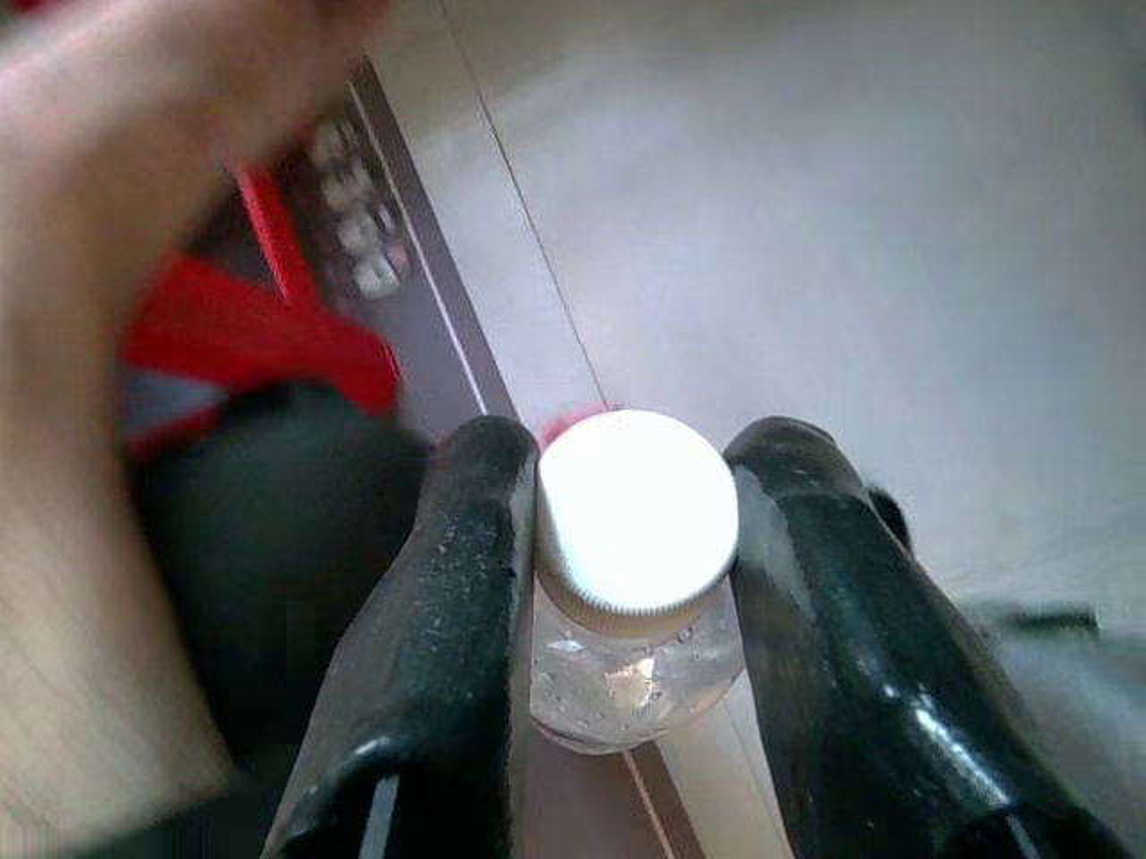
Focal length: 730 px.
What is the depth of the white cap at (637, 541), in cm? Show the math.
Physical size ~ 2.9 cm
Endpoints: (637, 412), (637, 636)
Apparent size = 636 - 412 = 224 px
Distance from the camera = focal length * physical size / apparent size = 730 * 2.9 / 224 = 9.5 cm
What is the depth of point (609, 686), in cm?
11.6
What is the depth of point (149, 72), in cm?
18.7
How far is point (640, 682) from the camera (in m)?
0.12
